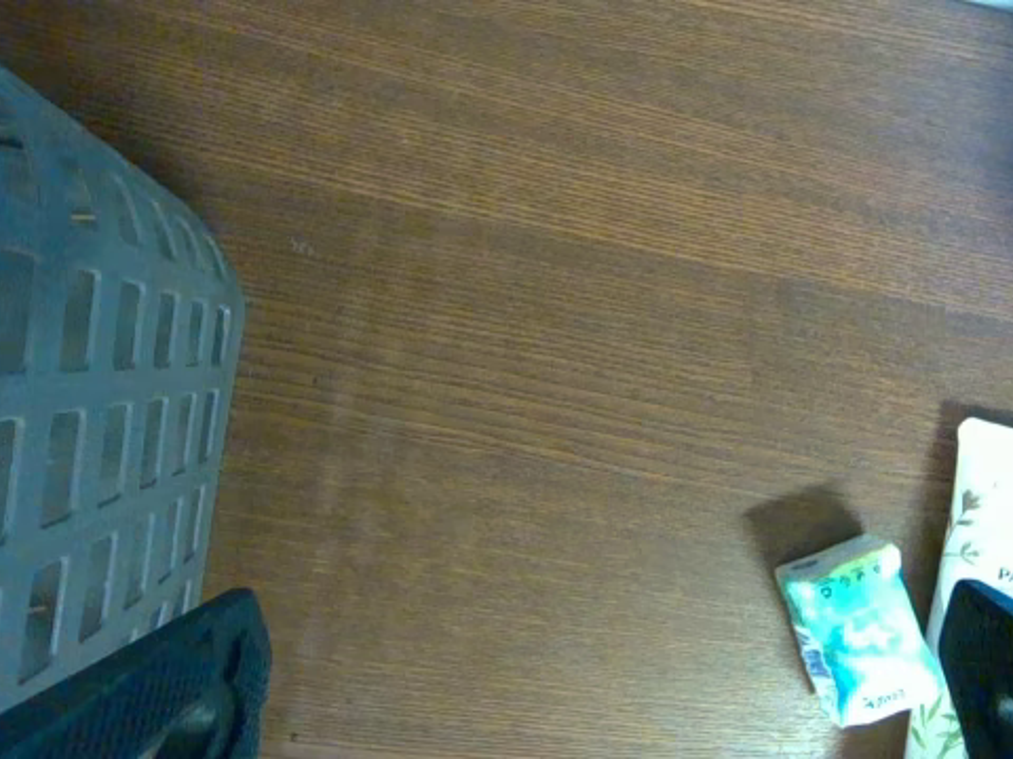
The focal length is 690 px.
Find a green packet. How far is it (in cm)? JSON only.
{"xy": [872, 667], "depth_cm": 29.7}
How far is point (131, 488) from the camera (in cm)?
20.4
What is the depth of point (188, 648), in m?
0.080
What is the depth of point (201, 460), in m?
0.272
